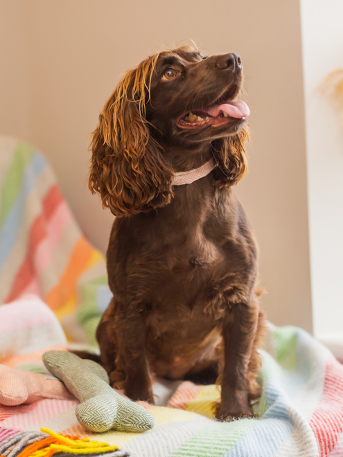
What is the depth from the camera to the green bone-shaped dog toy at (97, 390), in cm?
94.5
